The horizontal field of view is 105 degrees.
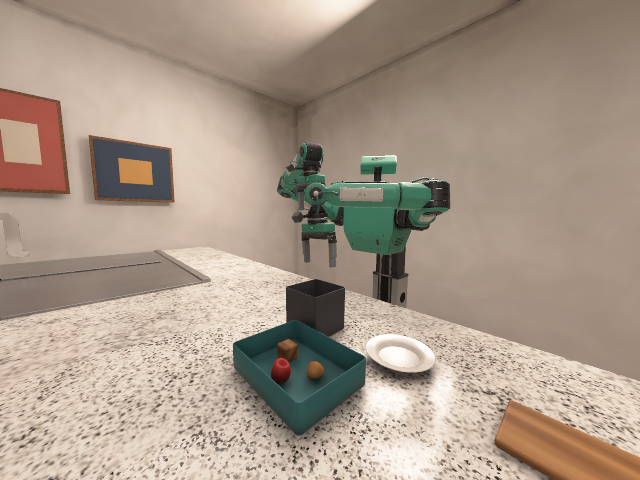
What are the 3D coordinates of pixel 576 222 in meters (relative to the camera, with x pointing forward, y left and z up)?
(1.431, -1.497, 0.102)

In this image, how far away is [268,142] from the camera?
2.92m

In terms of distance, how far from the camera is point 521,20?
1.54 meters

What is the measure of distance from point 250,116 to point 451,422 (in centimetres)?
303.6

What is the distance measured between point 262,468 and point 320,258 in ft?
8.91

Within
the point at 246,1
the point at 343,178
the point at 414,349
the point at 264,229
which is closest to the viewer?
the point at 414,349

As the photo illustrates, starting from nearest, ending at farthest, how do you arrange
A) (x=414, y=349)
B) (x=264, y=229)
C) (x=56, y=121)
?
(x=414, y=349)
(x=56, y=121)
(x=264, y=229)

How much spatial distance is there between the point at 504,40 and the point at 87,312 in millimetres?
2654

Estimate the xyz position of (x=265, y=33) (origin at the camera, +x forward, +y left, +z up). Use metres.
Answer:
(1.850, 0.411, 1.557)

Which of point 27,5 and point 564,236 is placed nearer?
point 564,236

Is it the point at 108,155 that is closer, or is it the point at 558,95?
the point at 558,95

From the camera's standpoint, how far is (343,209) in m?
1.48

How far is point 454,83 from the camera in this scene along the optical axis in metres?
1.84

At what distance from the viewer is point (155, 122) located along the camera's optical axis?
84.48 inches

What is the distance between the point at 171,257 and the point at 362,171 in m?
1.43

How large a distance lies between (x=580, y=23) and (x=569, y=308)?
162.2 centimetres

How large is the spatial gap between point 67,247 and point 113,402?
81.69 inches

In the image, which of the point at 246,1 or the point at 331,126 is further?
the point at 331,126

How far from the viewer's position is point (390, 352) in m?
0.61

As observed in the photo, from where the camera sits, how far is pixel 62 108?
176.3cm

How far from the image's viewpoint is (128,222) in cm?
208.1

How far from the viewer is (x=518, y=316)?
166.1 centimetres

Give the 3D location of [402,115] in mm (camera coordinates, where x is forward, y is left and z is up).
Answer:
(2149, -723, 1091)
